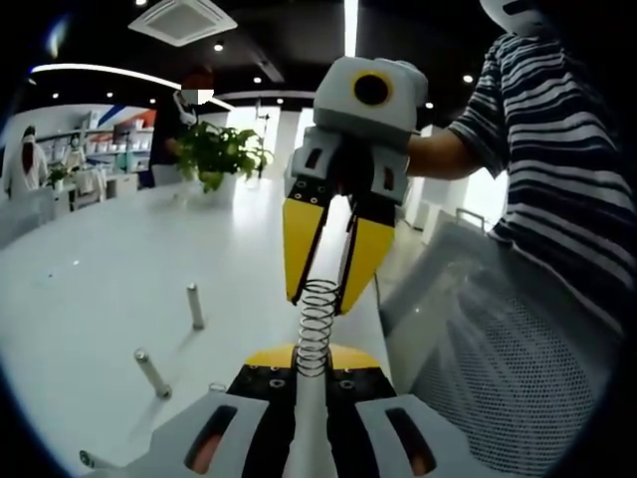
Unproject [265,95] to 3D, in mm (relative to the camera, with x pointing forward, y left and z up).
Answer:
(4024, 1210, 3664)

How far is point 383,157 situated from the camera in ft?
0.446

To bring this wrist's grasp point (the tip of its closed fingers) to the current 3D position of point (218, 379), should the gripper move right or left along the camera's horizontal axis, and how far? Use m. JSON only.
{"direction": "left", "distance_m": 0.092}

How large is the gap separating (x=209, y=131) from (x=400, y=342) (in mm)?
858

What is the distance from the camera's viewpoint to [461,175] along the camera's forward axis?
0.275 meters

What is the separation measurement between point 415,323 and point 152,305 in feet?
1.158

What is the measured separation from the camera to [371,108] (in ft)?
0.394

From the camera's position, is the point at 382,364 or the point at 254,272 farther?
the point at 254,272

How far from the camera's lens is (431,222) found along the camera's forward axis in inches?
136.83

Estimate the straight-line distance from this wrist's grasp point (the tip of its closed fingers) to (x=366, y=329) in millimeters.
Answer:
159

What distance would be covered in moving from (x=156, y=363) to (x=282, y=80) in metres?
5.038

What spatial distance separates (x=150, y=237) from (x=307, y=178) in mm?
472

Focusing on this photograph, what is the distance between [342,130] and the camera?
143mm

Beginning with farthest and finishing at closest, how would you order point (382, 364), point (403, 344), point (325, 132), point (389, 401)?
1. point (403, 344)
2. point (382, 364)
3. point (325, 132)
4. point (389, 401)

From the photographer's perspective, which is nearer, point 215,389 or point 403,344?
point 215,389

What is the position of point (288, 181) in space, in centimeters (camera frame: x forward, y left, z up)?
(12.2, 1.6, 3.9)

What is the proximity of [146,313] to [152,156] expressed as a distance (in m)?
1.333

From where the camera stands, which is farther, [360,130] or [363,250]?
[360,130]

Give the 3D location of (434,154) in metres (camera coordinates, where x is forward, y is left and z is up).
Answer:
(0.256, -0.177, 0.137)

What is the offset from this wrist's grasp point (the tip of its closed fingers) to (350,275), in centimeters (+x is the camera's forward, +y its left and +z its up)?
(-2.4, -1.2, 4.6)

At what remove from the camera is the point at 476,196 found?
2.816m

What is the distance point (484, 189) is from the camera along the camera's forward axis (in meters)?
2.621

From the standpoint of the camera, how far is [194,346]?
0.179 meters

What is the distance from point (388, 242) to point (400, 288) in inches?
8.45

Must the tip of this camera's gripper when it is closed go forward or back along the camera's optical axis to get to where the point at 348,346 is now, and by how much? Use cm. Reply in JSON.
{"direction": "forward", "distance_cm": 10.7}

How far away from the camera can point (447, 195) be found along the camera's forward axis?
346.9cm

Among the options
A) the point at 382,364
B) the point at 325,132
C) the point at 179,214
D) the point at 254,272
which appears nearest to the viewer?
the point at 325,132
